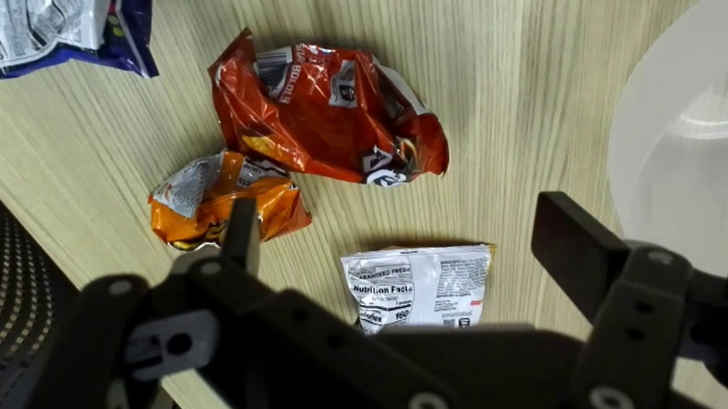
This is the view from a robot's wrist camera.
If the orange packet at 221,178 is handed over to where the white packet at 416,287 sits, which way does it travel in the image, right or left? right
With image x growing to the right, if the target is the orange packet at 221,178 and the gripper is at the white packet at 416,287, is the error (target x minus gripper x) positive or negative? negative
